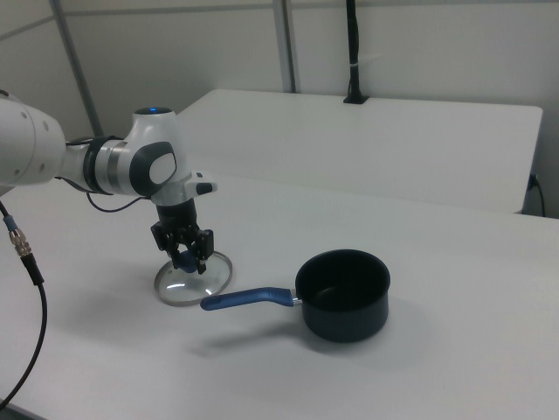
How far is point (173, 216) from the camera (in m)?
1.028
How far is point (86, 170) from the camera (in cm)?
91.3
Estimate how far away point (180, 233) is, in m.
1.074
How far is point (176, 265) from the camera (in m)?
1.137
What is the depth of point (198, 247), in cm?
109.8
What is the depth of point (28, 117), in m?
0.669
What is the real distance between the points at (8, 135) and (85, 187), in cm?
31.2
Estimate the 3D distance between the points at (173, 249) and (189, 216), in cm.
10.9
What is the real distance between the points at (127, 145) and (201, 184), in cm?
17.4
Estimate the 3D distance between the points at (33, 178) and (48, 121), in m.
0.078
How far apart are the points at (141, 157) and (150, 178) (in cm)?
4.0
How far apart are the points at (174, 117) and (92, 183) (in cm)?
18.6
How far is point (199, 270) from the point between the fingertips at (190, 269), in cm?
3.6
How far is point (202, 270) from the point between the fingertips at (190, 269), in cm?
3.8
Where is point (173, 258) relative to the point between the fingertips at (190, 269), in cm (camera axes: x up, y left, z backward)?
2.3, 3.6, 0.9
